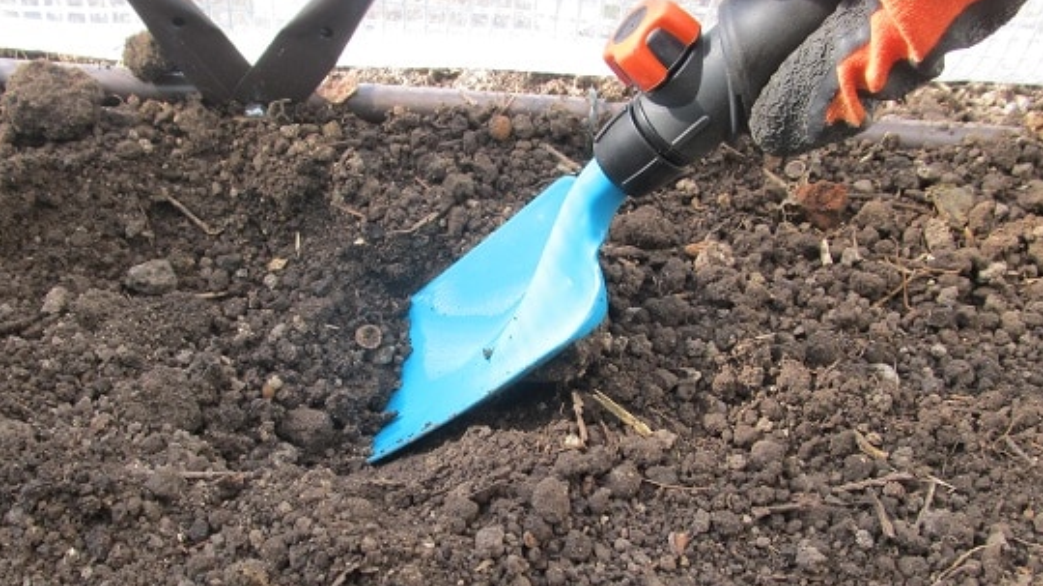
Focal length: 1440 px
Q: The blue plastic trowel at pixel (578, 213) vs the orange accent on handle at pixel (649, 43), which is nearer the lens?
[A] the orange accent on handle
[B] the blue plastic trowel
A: A
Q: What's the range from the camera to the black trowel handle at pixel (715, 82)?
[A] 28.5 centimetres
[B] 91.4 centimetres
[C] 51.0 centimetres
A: C
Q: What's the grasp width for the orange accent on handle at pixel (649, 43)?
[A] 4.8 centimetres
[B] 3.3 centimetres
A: B
